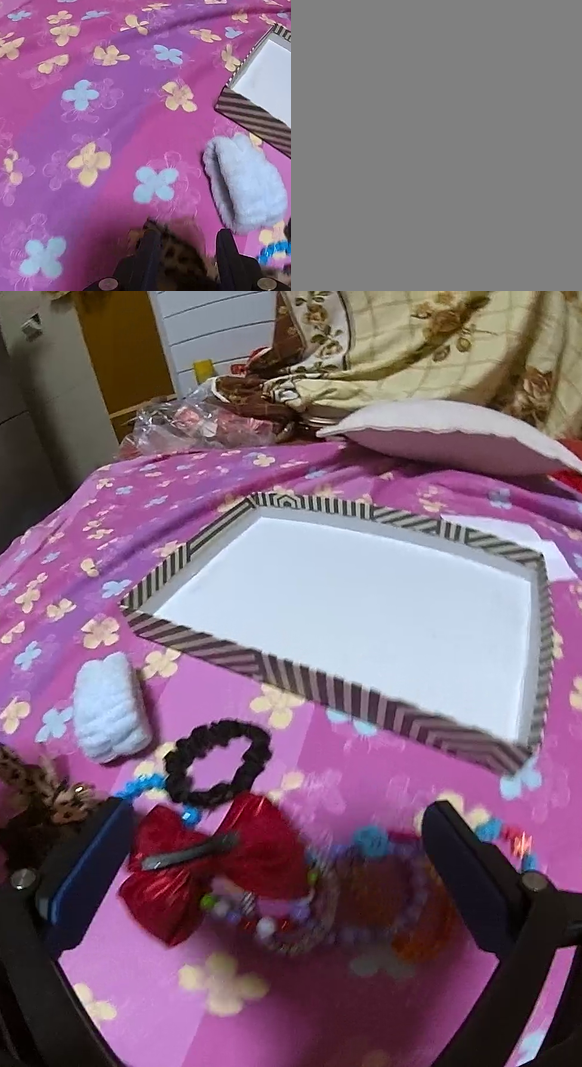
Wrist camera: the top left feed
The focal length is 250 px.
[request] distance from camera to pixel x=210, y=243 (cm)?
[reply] 18.9 centimetres
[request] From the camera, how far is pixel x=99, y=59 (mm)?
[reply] 290 millimetres
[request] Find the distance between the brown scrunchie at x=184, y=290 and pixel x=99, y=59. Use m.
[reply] 0.260 metres
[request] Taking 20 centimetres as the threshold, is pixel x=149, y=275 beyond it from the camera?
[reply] no
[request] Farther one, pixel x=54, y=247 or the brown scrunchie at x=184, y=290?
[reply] pixel x=54, y=247
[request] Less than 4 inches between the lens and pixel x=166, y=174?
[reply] no
